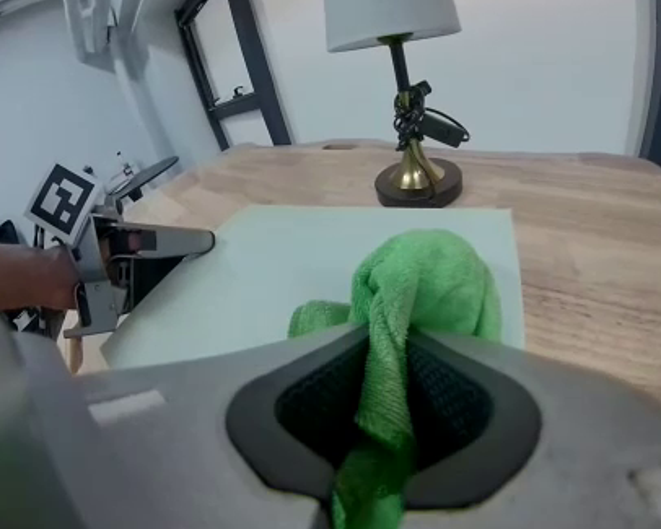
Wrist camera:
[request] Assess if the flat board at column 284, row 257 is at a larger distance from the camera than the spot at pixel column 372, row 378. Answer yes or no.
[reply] Yes.
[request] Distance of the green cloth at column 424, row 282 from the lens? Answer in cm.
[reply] Estimated at 10.3 cm.
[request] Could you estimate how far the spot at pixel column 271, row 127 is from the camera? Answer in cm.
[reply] Somewhere near 125.9 cm.
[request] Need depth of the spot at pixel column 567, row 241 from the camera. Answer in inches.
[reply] Roughly 7.0 in from the viewpoint.
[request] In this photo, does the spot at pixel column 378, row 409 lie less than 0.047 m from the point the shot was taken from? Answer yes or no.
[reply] No.
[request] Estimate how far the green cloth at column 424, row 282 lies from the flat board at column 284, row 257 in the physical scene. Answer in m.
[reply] Around 0.147 m, point to point.
